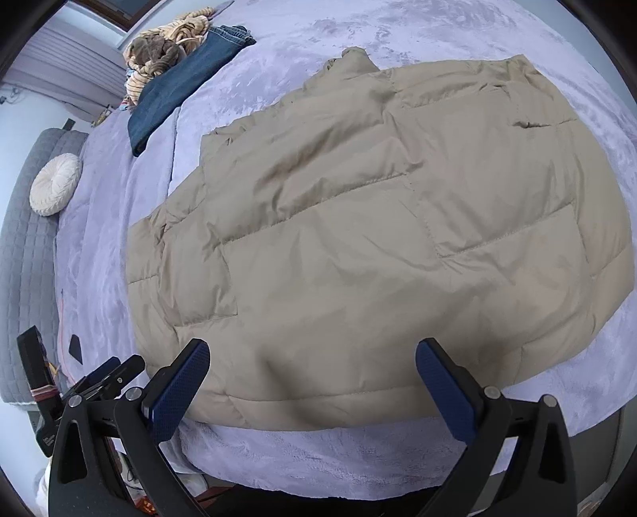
Query: How far into the scene is the lavender blanket seen at (x=358, y=457), counting from the camera, in millimetres?
Result: 184
Query: Which is closer: point (x=214, y=224), point (x=177, y=90)?
Result: point (x=214, y=224)
Query: When you look at this picture and think about how far things are from the camera, which would you say is nearer, point (x=411, y=156) or point (x=286, y=373)?
Result: point (x=411, y=156)
Query: please estimate depth for point (x=401, y=442)
Report lengths in millimetres.
Result: 169
Query: How far away does point (x=287, y=408) sit from the point where this was shot, in millimetres?
Result: 172
Query: the depth at point (x=152, y=109), in millimetres?
Result: 452
